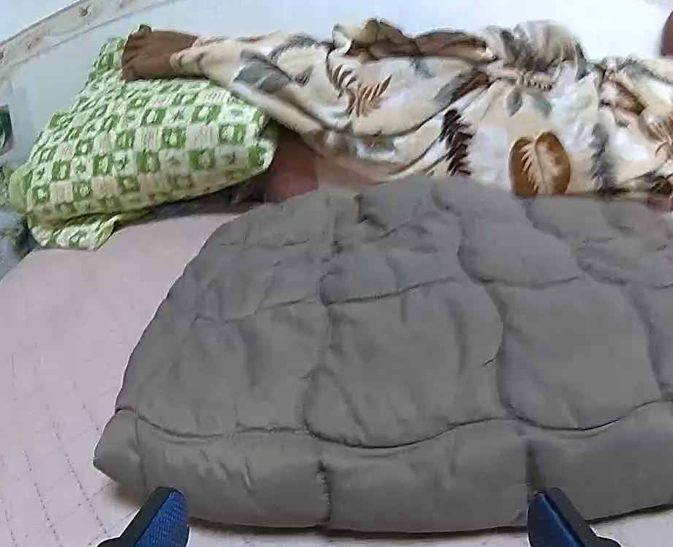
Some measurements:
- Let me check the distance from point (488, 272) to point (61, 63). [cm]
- 117.9 cm
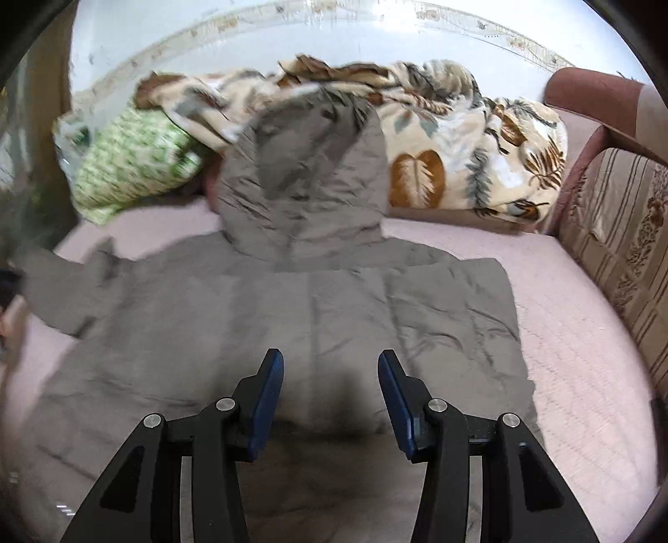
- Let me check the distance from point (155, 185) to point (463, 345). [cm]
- 60.4 cm
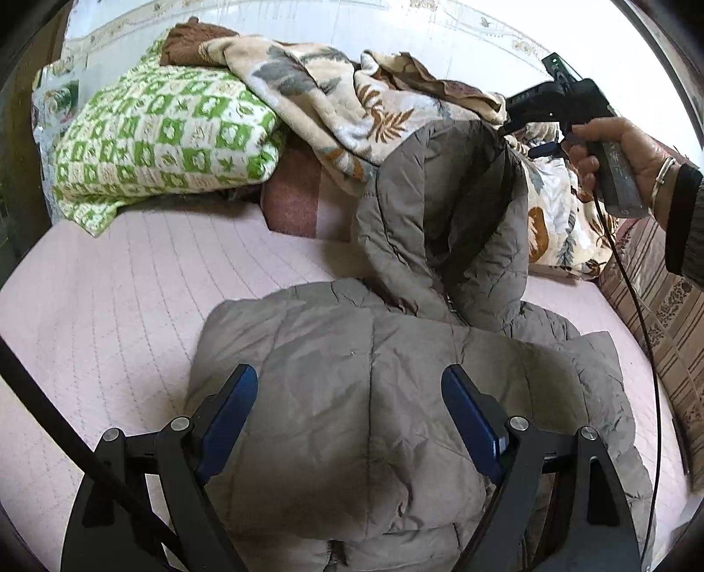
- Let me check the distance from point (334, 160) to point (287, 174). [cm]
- 10.0 cm
